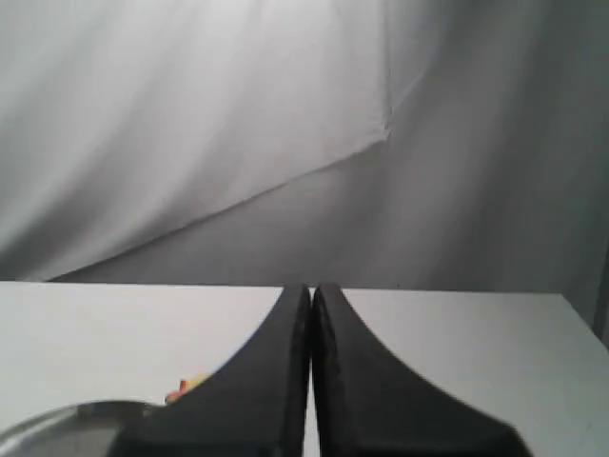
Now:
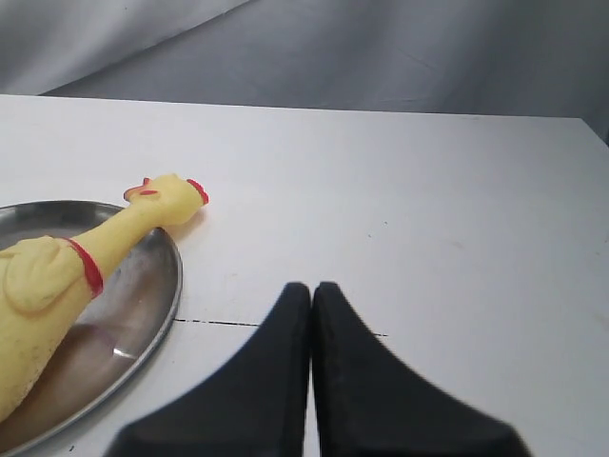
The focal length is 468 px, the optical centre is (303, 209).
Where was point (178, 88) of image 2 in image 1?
[203, 259]
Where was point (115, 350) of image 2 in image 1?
out of view
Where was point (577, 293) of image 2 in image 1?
out of view
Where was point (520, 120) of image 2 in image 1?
[505, 297]
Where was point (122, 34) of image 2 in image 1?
[158, 218]
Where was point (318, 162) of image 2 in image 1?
hidden
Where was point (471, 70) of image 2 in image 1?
[461, 240]
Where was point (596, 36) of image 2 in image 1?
[567, 210]
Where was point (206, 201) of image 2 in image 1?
hidden
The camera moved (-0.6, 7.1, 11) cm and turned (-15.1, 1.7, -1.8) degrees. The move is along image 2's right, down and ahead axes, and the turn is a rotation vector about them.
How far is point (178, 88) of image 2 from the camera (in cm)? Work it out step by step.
In image 1: (203, 259)
Lens distortion: small
With the camera's turn undone = (203, 259) rotated by (15.1, -1.7, 1.8) degrees = (188, 131)
Shift in y = 131 − 88 = 43 px
Pixels from centre = 131 − 209 = -78 px
Depth = (focal length × move down − pixels from centre × move ahead) / shift = (468 × 7.1 − (-78) × 11) / 43 = (3322.8 − (-858)) / 43 = 4180.8 / 43 = 97.2 cm
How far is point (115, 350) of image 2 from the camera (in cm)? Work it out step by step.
In image 1: out of view, so can't triangulate
Depth by eye ≈ 31.9 cm
